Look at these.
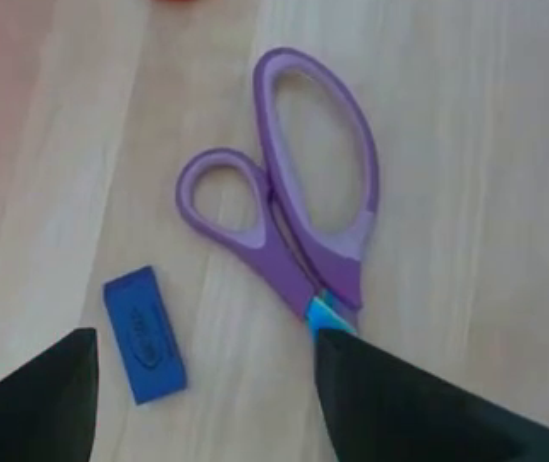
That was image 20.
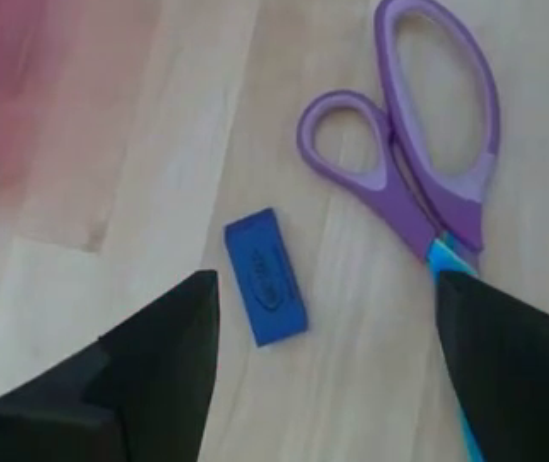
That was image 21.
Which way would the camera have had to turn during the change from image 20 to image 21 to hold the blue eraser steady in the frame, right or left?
Right.
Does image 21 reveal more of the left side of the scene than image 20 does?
Yes.
